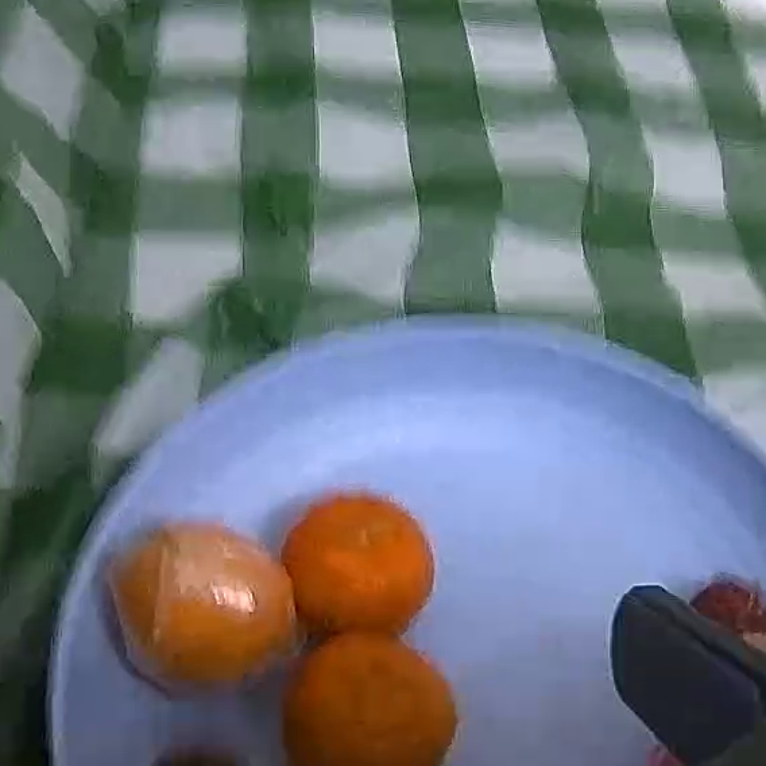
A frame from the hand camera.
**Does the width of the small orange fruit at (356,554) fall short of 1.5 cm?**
No

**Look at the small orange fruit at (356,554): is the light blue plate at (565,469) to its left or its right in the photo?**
Right

